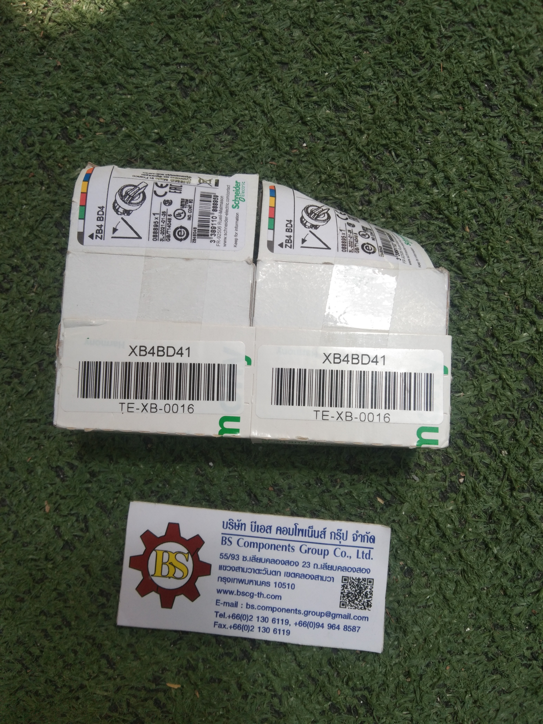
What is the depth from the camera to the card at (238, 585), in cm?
21.4
